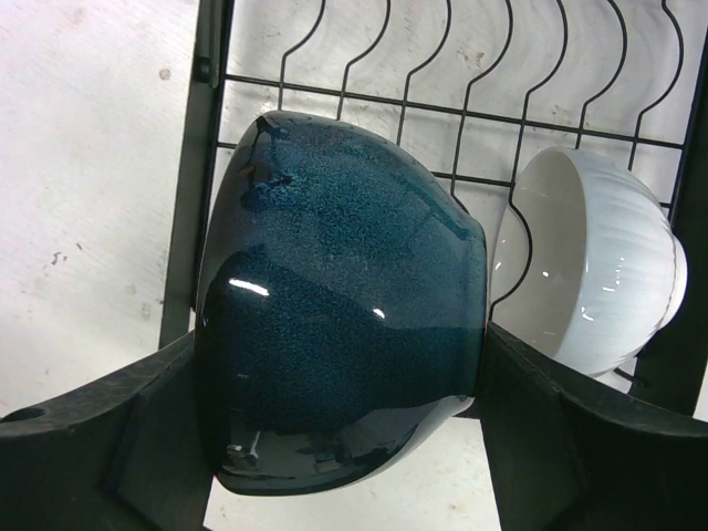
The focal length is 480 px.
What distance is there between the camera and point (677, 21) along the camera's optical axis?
28.6cm

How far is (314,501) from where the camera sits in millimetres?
324

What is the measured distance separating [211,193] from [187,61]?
0.266ft

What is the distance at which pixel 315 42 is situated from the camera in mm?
289

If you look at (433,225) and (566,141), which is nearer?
(433,225)

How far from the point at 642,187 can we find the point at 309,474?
7.26 inches

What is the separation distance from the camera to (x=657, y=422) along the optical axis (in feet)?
0.221

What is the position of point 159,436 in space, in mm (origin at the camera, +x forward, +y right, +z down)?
(91, -37, 32)

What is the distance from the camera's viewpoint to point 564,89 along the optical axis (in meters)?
0.300

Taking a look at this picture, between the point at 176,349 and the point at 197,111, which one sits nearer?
the point at 176,349

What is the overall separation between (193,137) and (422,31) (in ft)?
0.506

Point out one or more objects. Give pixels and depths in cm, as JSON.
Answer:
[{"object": "dark bowl", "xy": [339, 311], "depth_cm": 10.7}, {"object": "white bowl", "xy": [592, 266], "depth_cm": 18.6}, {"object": "rack", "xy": [209, 111], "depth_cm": 25.1}]

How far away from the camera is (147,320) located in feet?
0.999

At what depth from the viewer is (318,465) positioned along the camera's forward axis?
0.370 feet

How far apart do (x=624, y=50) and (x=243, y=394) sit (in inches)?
11.68

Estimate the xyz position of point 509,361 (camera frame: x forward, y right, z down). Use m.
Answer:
(0.108, 0.035, 0.022)

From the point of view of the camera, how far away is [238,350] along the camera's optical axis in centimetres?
10.4

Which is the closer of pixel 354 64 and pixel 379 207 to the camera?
pixel 379 207
